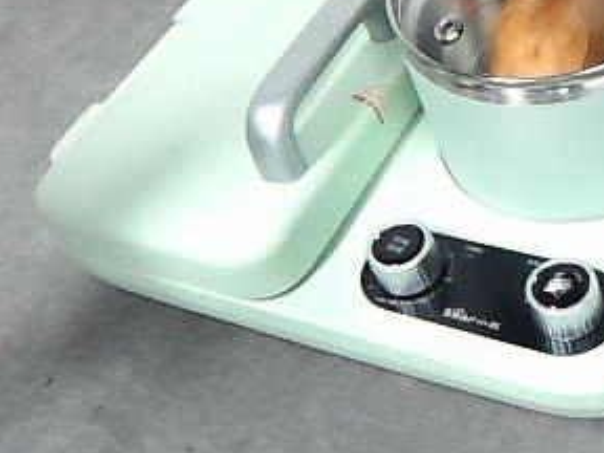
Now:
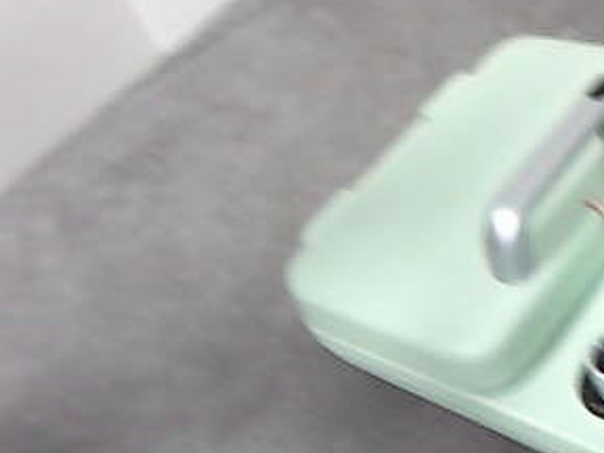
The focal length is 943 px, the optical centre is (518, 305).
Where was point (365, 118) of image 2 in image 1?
[120, 32]
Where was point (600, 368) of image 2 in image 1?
[383, 260]
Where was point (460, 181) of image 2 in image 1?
[220, 82]
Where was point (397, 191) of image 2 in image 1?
[152, 98]
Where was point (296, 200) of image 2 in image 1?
[48, 123]
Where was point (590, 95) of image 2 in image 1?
out of view
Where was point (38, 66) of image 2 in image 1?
out of view
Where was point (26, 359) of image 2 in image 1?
out of view
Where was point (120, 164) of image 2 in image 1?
out of view
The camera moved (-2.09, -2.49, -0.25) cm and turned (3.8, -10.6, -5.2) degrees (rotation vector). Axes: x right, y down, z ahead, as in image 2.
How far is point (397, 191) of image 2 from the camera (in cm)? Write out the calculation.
Same point in image 1: (152, 98)
Lens distortion: small
With the camera's turn undone = (152, 98) rotated by (-3.8, 10.6, 5.2) degrees = (360, 149)
Parallax in y = 149 − 191 = -42 px
Pixels from centre = 149 − 305 = -156 px
Depth = (focal length × move down − pixels from centre × move ahead) ÷ parallax = (943 × (-2.49) − (-156) × (-0.25)) ÷ (-42) = (-2348.07 − 39) ÷ (-42) = -2387.07 ÷ (-42) = 56.8 cm
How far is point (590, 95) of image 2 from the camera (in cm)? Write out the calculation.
Same point in image 1: out of view, so can't triangulate
Estimated depth ≈ 51.6 cm
